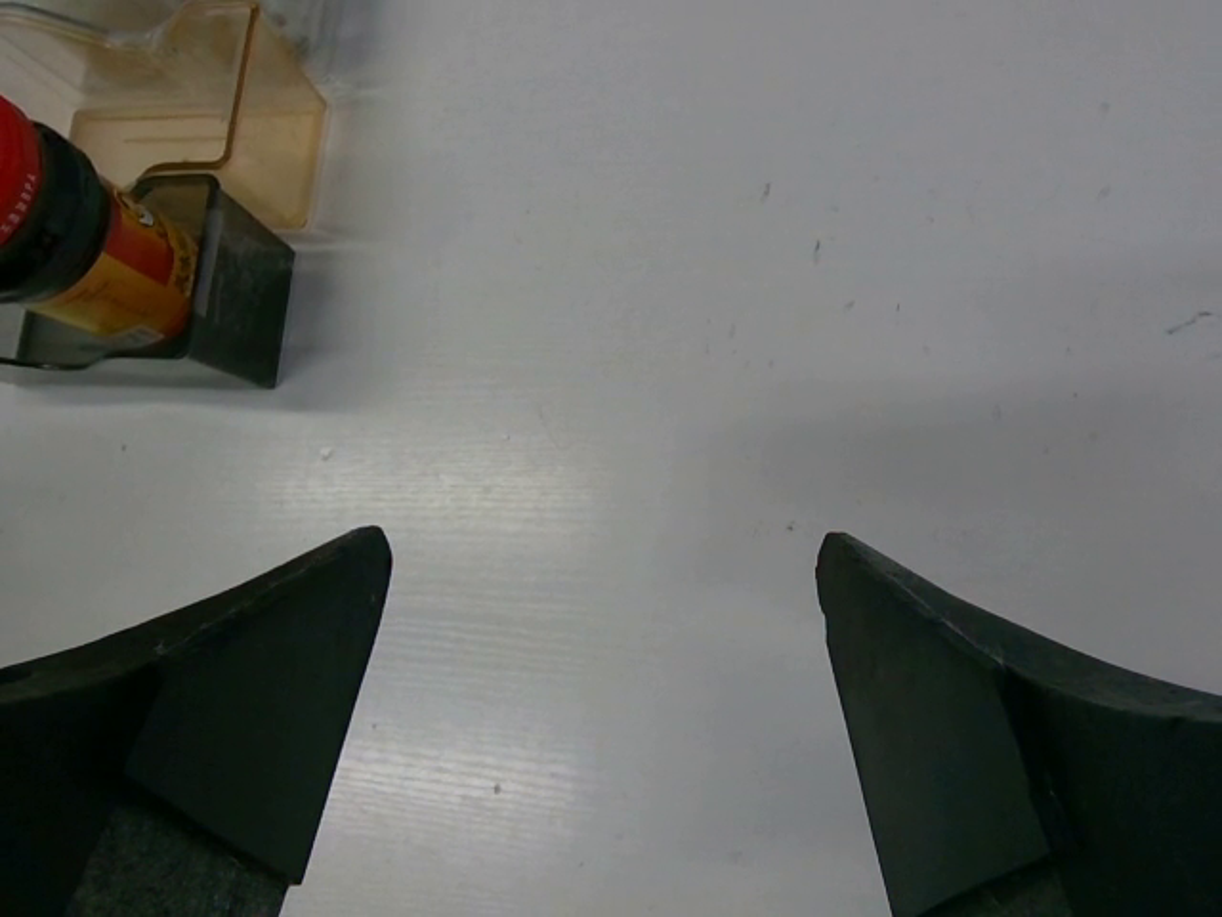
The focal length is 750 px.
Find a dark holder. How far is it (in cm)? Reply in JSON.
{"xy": [231, 344], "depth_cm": 32.5}
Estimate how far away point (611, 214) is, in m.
0.348
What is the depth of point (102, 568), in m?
0.355
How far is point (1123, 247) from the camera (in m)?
0.310
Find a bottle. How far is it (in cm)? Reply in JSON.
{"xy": [90, 258], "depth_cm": 26.1}
